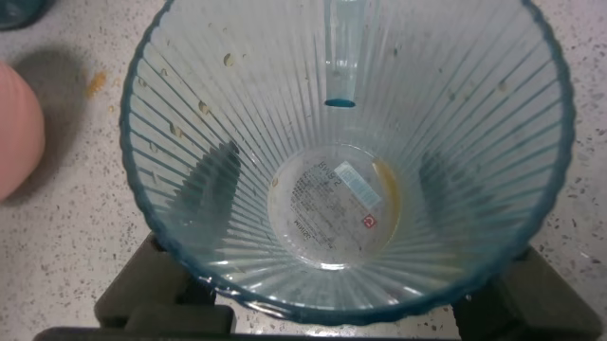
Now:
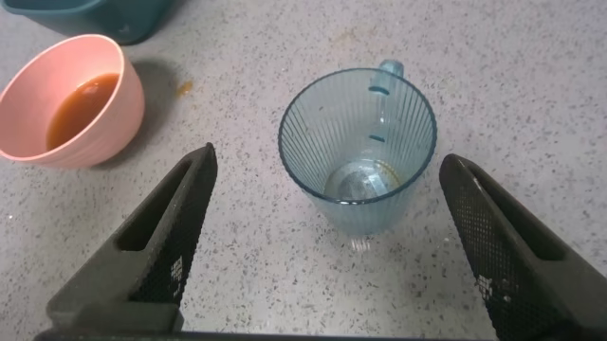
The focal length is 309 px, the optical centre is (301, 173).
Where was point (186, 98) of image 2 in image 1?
[99, 96]
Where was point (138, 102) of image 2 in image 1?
[25, 117]
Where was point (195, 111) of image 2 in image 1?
[113, 114]
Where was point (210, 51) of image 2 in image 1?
[122, 26]
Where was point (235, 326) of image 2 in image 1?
out of view
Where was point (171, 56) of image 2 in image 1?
[74, 38]
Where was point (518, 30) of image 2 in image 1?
out of view
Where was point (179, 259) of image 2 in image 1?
on the gripper
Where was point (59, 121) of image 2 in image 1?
out of view
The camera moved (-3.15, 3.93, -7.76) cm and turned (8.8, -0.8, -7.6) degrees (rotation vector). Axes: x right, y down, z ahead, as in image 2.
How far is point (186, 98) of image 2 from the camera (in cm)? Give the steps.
Match in image 1: (99, 96)
Lens distortion: small
With the camera's turn undone = (99, 96) rotated by (-8.8, 0.8, 7.6) degrees = (120, 121)
Parallax in x = 120 - 186 = -66 px
Pixels from centre = 120 - 301 = -181 px
Depth = (focal length * move right - pixels from centre * move ahead) / parallax = (309 * (-3.15) - (-181) * (-7.76)) / (-66) = (-973.35 - 1404.56) / (-66) = -2377.91 / (-66) = 36.0 cm
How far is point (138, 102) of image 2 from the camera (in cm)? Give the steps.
Match in image 1: (25, 117)
Lens distortion: small
With the camera's turn undone = (25, 117) rotated by (-8.8, 0.8, 7.6) degrees = (46, 131)
Parallax in x = 46 - 138 = -92 px
Pixels from centre = 46 - 301 = -255 px
Depth = (focal length * move right - pixels from centre * move ahead) / parallax = (309 * (-3.15) - (-255) * (-7.76)) / (-92) = (-973.35 - 1978.8) / (-92) = -2952.15 / (-92) = 32.1 cm
